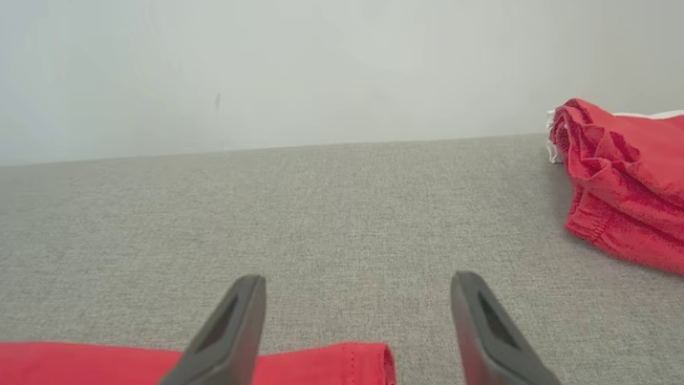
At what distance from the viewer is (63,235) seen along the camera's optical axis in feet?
1.01

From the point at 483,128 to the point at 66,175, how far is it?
1.412 ft

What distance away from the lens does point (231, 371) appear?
0.272ft

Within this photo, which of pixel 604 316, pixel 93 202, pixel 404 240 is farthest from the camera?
pixel 93 202

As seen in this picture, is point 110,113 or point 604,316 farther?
point 110,113

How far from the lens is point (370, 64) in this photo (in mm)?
552

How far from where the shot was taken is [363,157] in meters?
0.39

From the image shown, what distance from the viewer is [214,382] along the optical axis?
0.08 metres

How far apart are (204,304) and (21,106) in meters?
0.51

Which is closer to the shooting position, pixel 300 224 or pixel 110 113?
pixel 300 224

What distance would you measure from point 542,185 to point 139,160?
1.074 feet

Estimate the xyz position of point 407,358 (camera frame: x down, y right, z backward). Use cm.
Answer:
(7.1, 2.8, -19.4)

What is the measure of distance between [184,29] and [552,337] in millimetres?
501

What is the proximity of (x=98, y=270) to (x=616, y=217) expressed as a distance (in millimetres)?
282

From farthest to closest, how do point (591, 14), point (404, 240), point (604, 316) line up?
1. point (591, 14)
2. point (404, 240)
3. point (604, 316)

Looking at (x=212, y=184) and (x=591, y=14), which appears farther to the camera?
(x=591, y=14)

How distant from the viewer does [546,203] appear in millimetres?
298

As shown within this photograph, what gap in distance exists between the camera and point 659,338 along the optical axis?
0.632 ft

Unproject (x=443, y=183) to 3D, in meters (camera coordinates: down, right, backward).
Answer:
(-0.006, 0.070, -0.330)

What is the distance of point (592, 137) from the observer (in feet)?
0.84

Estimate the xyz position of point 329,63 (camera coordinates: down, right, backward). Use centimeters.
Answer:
(-14.0, -1.4, -55.5)

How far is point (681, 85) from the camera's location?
531mm

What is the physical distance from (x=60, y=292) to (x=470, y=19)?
459 millimetres
